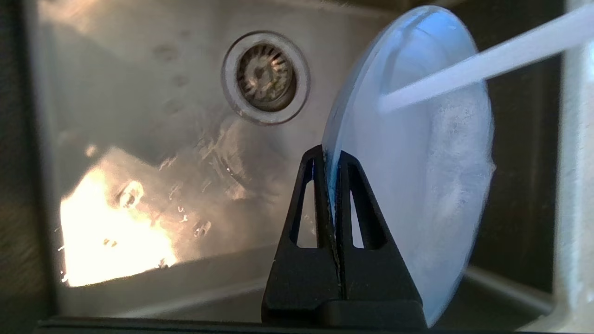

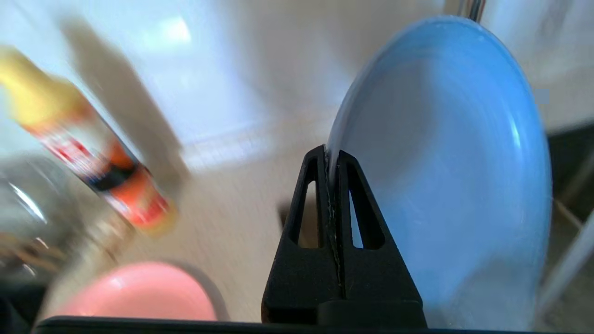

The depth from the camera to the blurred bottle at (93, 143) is 29.0 cm.
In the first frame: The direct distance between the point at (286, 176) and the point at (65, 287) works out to 26.1 cm.
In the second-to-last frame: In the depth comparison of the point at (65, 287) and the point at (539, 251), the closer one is the point at (65, 287).
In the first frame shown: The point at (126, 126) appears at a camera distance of 31.8 cm.
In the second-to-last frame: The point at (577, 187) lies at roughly 31.6 cm from the camera.
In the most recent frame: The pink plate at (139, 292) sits 33.3 cm from the camera.
